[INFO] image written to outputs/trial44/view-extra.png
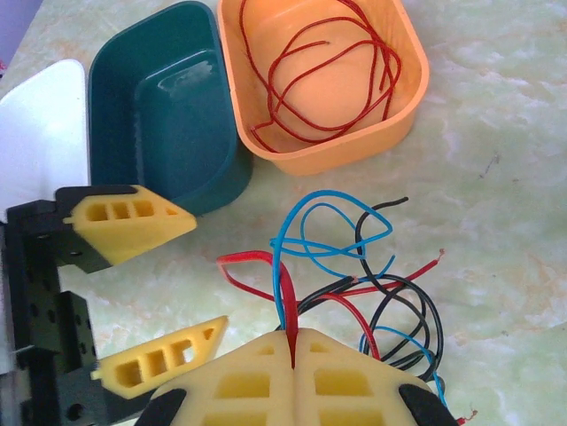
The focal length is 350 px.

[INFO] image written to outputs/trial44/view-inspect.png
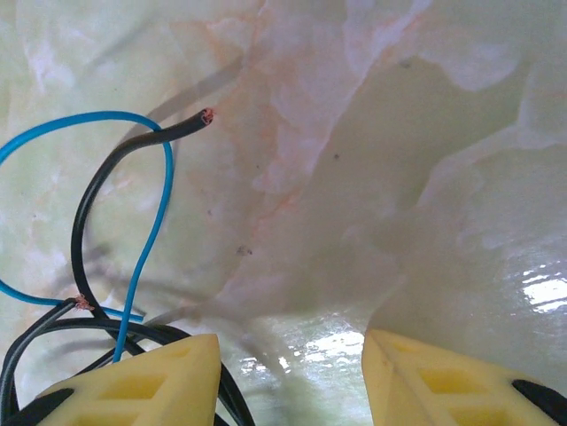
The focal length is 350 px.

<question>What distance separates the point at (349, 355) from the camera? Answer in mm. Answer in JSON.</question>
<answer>{"answer_mm": 96}</answer>
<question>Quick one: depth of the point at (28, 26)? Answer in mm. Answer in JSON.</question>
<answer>{"answer_mm": 102}</answer>
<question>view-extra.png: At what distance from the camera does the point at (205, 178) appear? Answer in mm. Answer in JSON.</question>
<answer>{"answer_mm": 374}</answer>
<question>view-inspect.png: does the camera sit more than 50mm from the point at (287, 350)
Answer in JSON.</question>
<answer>{"answer": true}</answer>
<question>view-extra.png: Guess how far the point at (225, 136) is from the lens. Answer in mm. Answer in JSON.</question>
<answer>{"answer_mm": 382}</answer>
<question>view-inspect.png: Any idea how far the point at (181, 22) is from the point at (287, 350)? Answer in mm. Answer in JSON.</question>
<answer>{"answer_mm": 95}</answer>
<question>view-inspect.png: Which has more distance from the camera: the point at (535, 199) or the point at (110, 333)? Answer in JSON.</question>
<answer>{"answer": "point at (110, 333)"}</answer>
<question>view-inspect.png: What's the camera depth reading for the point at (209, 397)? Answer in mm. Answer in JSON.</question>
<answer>{"answer_mm": 83}</answer>
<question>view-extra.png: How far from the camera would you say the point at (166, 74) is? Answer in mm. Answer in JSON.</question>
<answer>{"answer_mm": 443}</answer>
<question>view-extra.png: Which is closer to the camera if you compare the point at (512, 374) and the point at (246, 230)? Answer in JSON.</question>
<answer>{"answer": "point at (512, 374)"}</answer>
